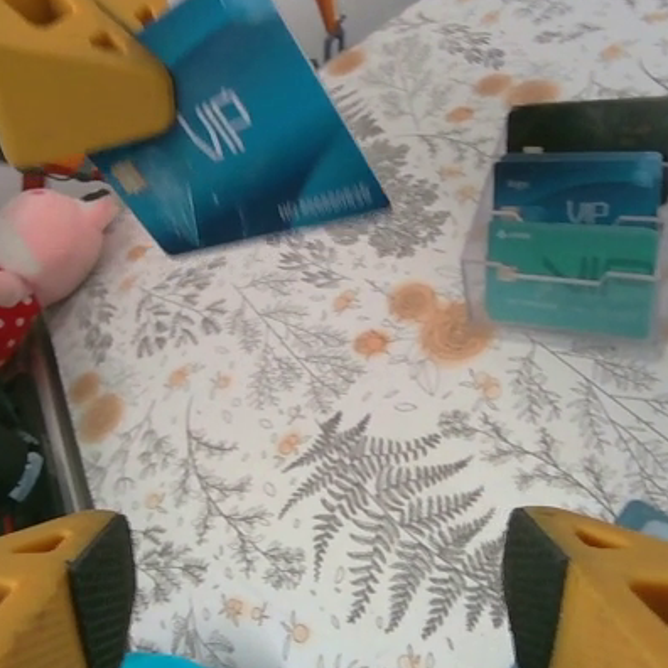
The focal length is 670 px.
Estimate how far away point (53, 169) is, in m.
0.69
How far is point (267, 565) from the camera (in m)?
0.36
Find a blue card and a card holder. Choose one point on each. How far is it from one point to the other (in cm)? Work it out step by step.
Blue card: at (258, 157), depth ≈ 14.3 cm
Card holder: at (601, 284), depth ≈ 33.8 cm
Gap in the image plane ≈ 16.0 cm
Depth gap = 33.8 − 14.3 = 19.5 cm
Distance = √(gap in the image plane² + depth gap²) = √(16.0² + 19.5²) = 25.2 cm
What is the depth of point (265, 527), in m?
0.37
